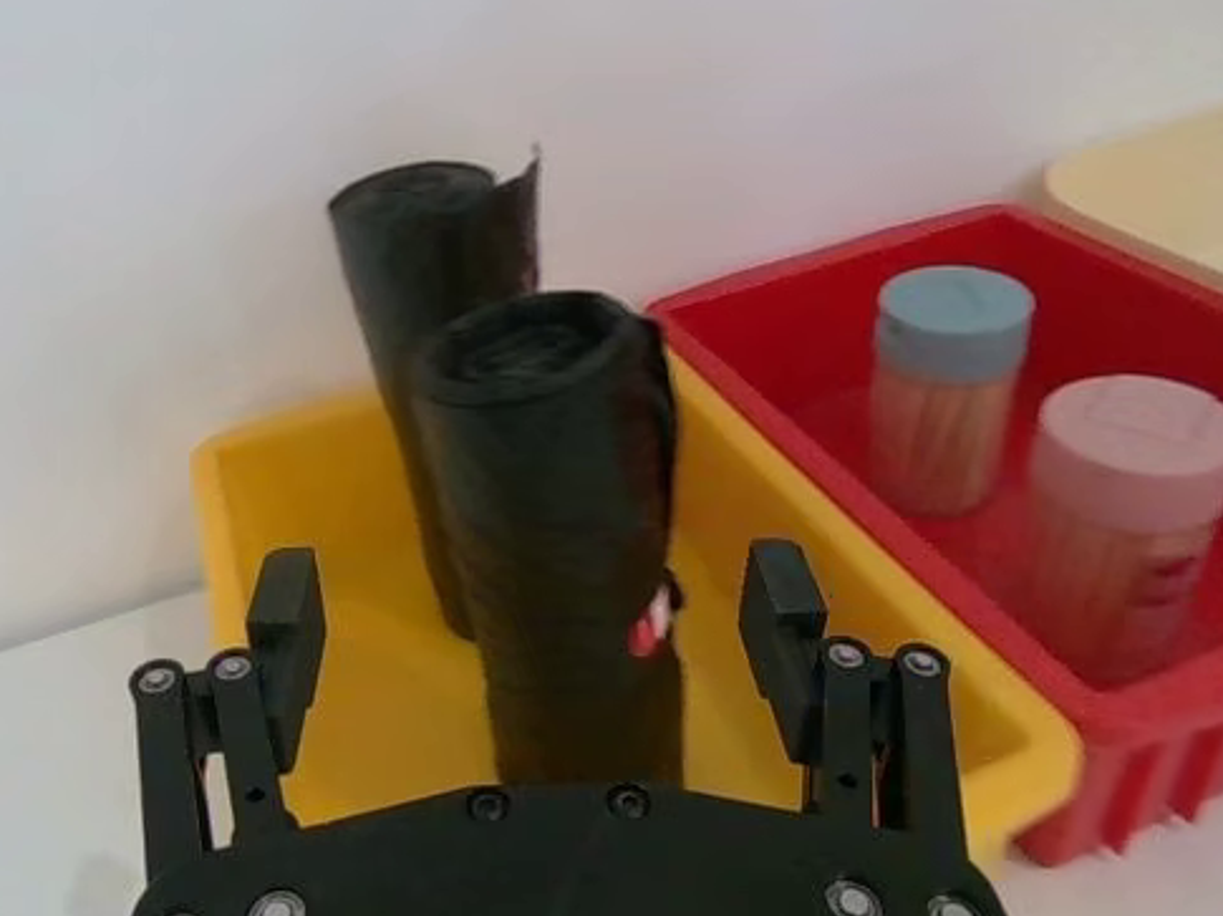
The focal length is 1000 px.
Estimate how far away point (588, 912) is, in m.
0.102
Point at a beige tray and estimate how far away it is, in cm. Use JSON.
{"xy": [1209, 193], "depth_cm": 48.8}
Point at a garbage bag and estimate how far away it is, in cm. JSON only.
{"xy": [543, 389], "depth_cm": 17.6}
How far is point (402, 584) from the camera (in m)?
0.376
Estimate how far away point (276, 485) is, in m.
0.360
